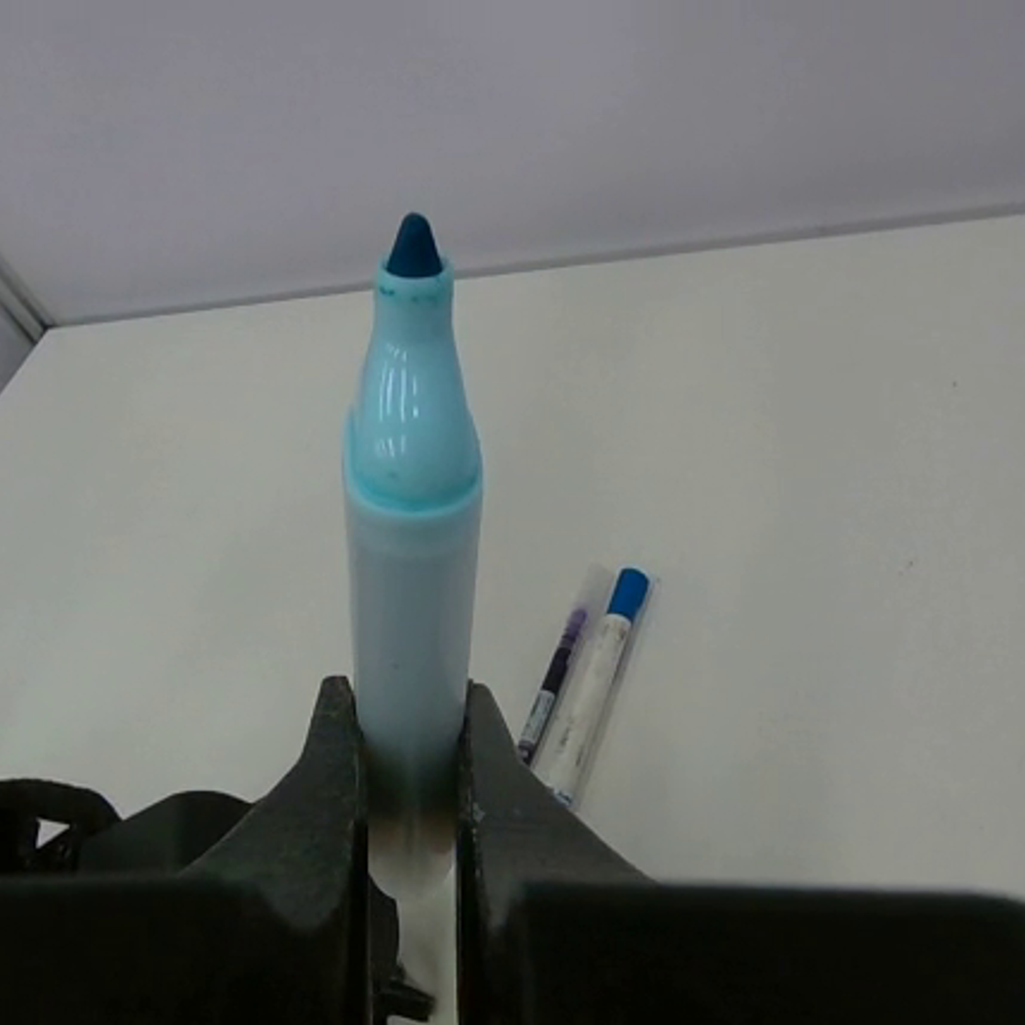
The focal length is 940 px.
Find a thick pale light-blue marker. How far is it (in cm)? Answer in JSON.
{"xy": [412, 436], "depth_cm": 8.4}
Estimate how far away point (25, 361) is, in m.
1.011
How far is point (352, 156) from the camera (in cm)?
73.3
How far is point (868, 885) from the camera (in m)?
0.384
